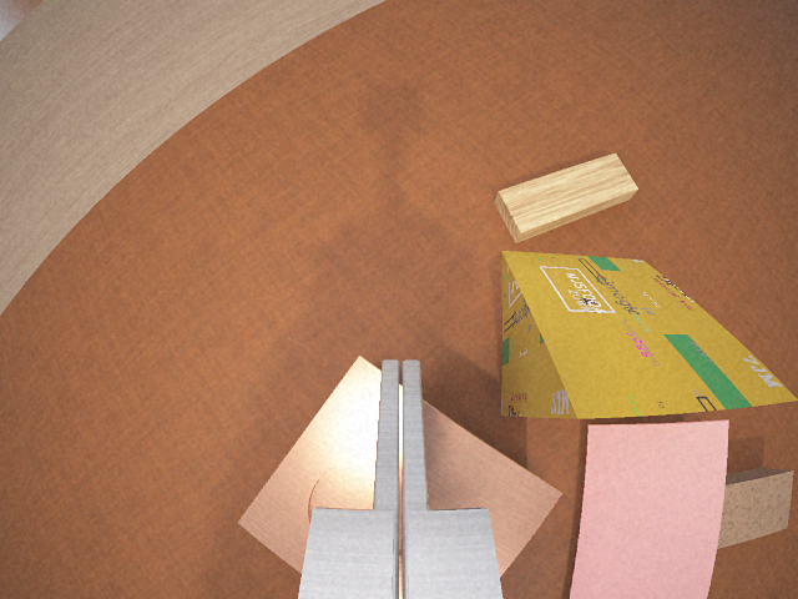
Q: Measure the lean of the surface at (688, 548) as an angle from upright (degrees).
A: 56°.
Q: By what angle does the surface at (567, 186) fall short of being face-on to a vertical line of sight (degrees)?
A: 0°.
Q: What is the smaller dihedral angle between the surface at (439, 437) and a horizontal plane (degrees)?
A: 0°.
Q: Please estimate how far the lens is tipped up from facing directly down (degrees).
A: 16°.
